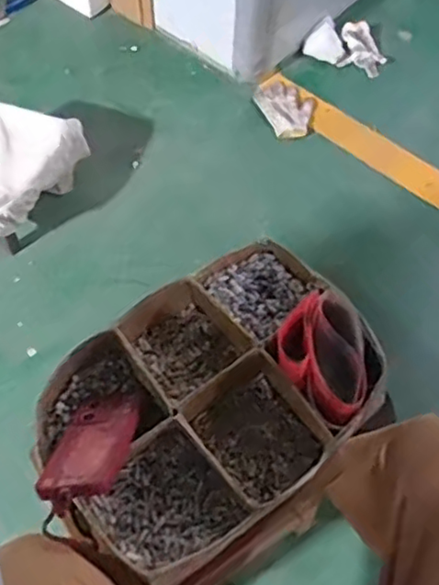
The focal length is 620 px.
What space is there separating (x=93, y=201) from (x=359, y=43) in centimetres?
87.4

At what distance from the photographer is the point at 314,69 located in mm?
1676

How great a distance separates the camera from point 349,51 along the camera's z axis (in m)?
1.695

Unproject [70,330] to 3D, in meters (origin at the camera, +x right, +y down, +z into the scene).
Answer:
(-0.310, 0.076, 1.309)

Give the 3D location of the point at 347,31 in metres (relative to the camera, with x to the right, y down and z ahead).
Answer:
(0.372, -0.756, 1.750)

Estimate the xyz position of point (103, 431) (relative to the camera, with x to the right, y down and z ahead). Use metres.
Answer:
(-0.129, 0.153, 0.710)

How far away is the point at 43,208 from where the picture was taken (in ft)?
4.720

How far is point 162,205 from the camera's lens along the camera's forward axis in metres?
1.480

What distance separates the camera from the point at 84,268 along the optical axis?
138.7 cm

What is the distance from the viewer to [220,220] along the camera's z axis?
1.416 m

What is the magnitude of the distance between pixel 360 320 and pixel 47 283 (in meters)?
0.793

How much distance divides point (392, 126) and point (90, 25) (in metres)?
0.929

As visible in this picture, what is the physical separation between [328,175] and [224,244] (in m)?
0.349

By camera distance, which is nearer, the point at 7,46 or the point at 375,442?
the point at 375,442

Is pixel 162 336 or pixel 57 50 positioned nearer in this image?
pixel 162 336

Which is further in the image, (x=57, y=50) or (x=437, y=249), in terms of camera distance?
(x=57, y=50)

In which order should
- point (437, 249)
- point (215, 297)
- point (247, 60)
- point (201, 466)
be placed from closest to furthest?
point (201, 466)
point (215, 297)
point (437, 249)
point (247, 60)

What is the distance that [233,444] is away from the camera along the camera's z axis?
76.4 cm

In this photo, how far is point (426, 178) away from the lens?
151.3 centimetres

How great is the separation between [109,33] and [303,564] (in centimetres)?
143.7

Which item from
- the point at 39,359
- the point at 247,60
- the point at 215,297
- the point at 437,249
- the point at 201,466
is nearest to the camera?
the point at 201,466

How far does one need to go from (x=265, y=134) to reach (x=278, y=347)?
960mm

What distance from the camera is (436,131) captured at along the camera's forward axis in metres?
1.816
